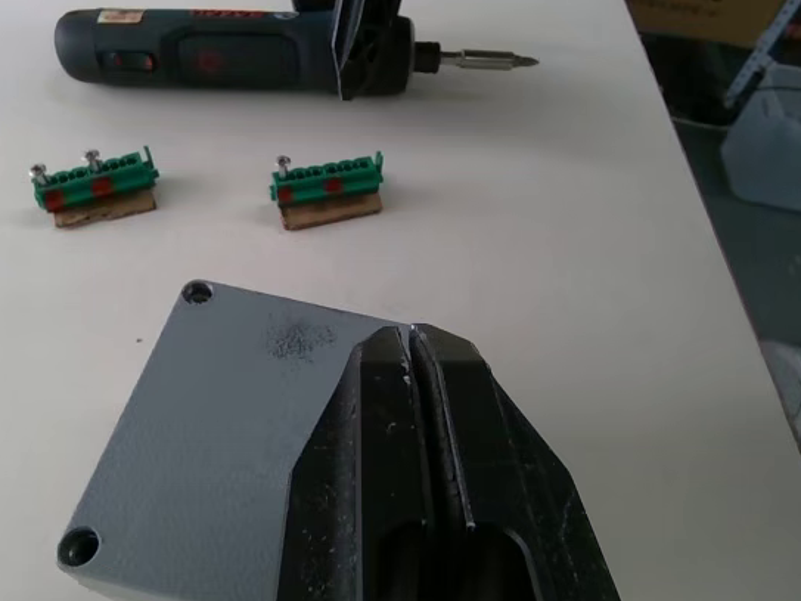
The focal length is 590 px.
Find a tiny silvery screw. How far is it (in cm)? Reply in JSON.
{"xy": [40, 174], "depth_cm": 23.2}
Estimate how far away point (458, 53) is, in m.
0.299
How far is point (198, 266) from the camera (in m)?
0.235
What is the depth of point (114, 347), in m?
0.212
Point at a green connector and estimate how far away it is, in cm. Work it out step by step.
Location: (357, 176)
Edge pixels: (273, 182), (382, 176)
Size in the image = sqrt((382 - 273)^2 + (182 - 176)^2) = 109 px
Real size ≈ 4.6 cm
Depth = focal length * real size / size in the image = 590 * 4.6 / 109 = 24.9 cm
